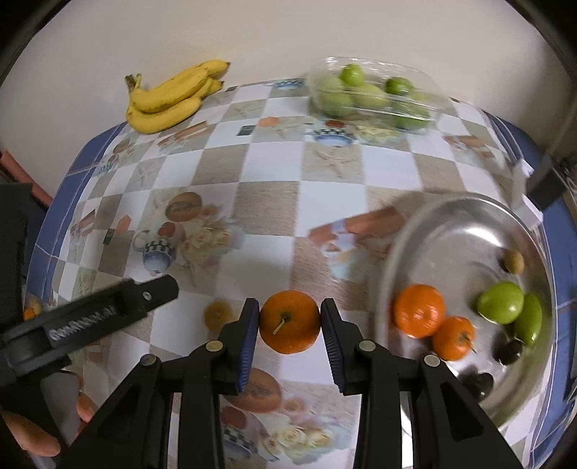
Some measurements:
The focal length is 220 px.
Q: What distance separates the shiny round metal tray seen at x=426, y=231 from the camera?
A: 17 centimeters
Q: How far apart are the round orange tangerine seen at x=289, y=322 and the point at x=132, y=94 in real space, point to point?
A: 48 centimeters
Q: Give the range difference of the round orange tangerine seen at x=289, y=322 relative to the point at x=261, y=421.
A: -3 centimeters
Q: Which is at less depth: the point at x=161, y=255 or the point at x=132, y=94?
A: the point at x=161, y=255
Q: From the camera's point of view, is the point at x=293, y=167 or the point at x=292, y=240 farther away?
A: the point at x=293, y=167
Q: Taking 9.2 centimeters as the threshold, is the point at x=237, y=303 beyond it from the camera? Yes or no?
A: yes
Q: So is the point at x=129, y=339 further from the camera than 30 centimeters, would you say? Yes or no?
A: no
